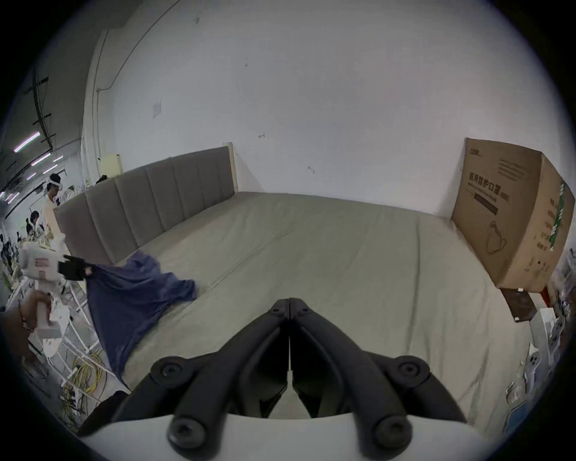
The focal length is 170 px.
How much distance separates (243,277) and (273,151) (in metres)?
0.860

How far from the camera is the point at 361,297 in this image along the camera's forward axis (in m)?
0.367

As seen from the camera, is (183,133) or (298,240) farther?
(183,133)

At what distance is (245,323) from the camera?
0.326 meters

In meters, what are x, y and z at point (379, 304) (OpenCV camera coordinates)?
(0.216, 0.174, 0.341)

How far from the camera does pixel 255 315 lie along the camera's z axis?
34.4cm

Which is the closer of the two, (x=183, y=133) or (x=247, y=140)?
(x=247, y=140)

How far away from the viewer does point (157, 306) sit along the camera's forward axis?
1.118 feet

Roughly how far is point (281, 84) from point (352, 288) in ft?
3.646

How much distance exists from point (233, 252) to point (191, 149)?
4.248ft

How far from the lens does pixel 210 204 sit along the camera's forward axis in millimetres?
1018

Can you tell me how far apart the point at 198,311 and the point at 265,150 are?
1003mm

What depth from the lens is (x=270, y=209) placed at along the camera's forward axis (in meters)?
0.879

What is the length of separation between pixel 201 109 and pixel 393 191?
5.000ft

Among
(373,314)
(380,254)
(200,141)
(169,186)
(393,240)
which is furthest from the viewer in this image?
(200,141)

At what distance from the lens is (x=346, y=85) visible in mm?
657

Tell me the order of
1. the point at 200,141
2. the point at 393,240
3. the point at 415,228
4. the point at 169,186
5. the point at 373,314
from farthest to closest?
the point at 200,141 → the point at 169,186 → the point at 415,228 → the point at 393,240 → the point at 373,314

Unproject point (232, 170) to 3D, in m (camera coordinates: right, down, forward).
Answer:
(-0.410, -0.446, 1.173)

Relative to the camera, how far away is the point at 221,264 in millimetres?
504

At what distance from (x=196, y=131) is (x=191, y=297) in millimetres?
1395

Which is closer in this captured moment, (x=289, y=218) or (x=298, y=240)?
(x=298, y=240)

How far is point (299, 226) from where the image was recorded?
0.694 meters

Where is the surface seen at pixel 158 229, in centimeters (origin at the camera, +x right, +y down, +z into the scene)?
(-65.7, -0.6, 70.8)
